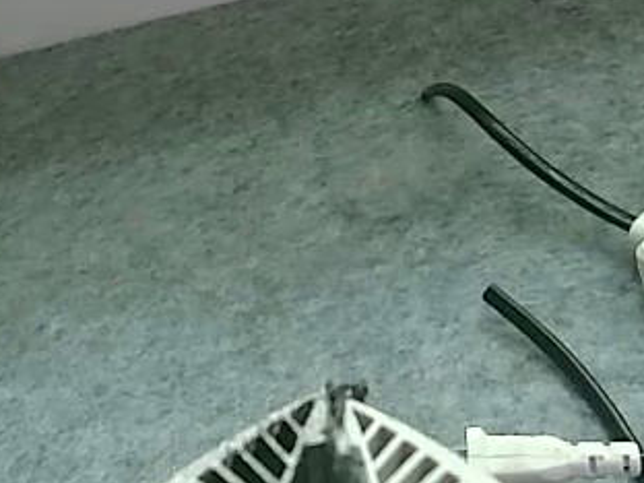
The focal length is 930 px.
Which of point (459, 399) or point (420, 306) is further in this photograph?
point (420, 306)

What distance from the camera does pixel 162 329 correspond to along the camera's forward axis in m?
0.305

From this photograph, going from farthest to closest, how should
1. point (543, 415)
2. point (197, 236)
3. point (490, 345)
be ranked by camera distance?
point (197, 236)
point (490, 345)
point (543, 415)

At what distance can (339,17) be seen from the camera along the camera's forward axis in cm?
42.5

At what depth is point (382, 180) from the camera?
326mm

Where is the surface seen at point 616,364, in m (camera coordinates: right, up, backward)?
(0.076, -0.032, -0.237)

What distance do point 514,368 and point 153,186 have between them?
180 millimetres

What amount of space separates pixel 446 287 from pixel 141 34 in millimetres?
267

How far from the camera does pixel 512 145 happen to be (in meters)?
0.284

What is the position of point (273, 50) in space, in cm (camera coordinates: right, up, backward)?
(-2.2, 8.6, -42.1)

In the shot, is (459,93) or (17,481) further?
(459,93)

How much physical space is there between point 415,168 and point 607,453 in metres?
0.144

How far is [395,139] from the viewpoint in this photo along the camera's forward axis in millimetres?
341

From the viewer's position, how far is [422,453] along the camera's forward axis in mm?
117

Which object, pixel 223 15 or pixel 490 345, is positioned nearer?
pixel 490 345

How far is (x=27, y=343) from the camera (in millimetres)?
323

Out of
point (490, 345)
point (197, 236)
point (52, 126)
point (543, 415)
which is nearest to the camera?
point (543, 415)

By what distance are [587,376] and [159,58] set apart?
0.292 m

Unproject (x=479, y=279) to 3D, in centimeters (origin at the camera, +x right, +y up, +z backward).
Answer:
(4.7, -1.1, -27.5)

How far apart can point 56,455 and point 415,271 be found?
0.396ft

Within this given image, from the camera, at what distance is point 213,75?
42.3 cm

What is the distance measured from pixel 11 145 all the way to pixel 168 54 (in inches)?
3.30

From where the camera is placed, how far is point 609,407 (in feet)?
0.729
